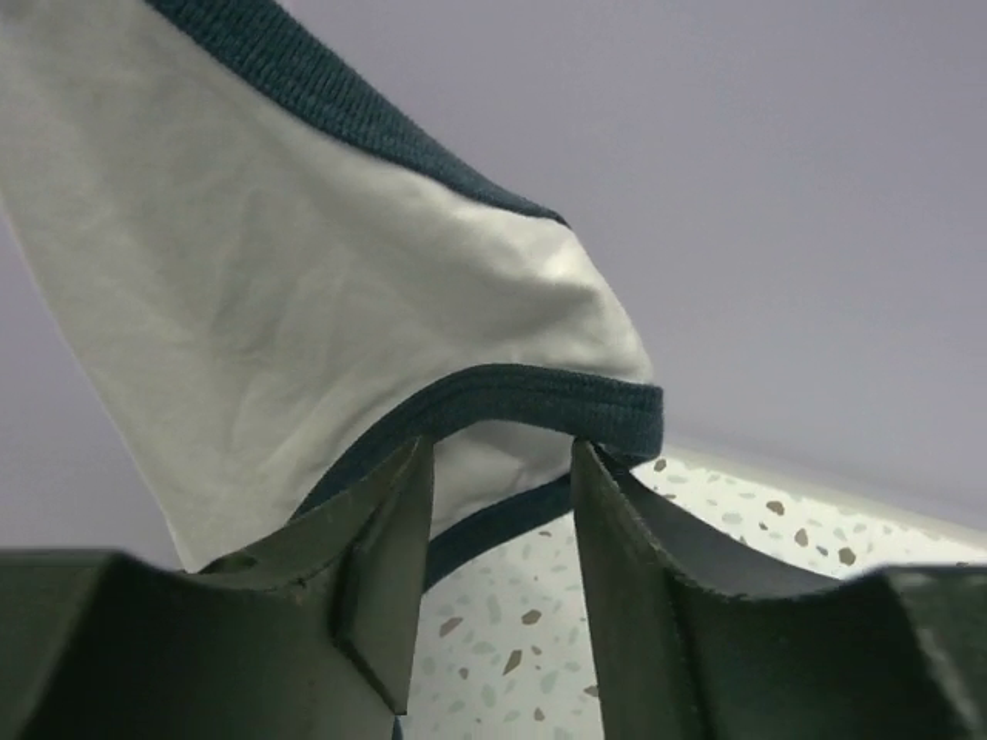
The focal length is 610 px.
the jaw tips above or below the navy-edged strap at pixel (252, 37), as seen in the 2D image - below
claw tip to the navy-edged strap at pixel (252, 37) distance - 0.112 metres
